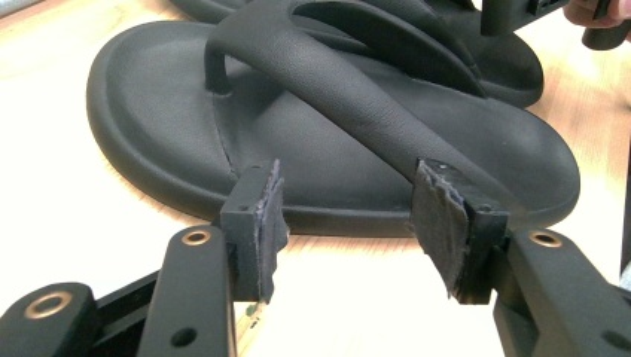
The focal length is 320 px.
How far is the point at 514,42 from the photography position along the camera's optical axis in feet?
0.821

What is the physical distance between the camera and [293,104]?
17.4 centimetres

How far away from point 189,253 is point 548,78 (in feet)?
1.140

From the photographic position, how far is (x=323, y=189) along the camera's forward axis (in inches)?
6.13

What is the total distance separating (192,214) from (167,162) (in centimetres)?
2.5

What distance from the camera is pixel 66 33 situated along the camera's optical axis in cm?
17.2

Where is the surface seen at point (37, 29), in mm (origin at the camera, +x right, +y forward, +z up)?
(-145, 168, 78)

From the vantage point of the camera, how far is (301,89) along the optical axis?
0.134 m

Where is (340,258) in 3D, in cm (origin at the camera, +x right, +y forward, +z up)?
(1.2, 16.2, -4.0)

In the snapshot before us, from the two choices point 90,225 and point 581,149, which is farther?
point 581,149

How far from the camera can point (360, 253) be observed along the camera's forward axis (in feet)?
0.546

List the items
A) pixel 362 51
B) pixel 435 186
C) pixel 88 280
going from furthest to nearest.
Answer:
pixel 362 51
pixel 88 280
pixel 435 186

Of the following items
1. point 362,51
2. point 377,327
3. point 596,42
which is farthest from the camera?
point 596,42

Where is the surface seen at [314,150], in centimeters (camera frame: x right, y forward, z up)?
(0.0, 16.4, 1.4)

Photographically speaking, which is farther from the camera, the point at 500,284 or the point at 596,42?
the point at 596,42

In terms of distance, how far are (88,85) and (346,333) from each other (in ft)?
0.538

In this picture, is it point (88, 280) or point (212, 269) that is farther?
point (88, 280)

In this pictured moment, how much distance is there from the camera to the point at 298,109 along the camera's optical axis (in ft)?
0.570

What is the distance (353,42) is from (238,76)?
7.8 centimetres

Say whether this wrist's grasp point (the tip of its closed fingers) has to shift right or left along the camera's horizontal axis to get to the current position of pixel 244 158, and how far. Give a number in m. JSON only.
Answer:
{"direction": "left", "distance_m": 0.043}

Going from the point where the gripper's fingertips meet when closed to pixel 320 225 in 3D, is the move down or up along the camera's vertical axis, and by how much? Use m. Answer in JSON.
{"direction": "down", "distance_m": 0.020}

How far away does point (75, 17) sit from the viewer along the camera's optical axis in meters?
0.178

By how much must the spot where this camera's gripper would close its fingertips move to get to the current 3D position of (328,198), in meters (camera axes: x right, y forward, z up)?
(-0.004, 0.043, -0.008)

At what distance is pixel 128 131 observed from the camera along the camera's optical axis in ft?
0.465

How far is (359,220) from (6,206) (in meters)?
0.149

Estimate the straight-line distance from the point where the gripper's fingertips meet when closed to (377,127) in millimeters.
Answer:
39

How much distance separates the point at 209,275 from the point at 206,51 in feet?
0.395
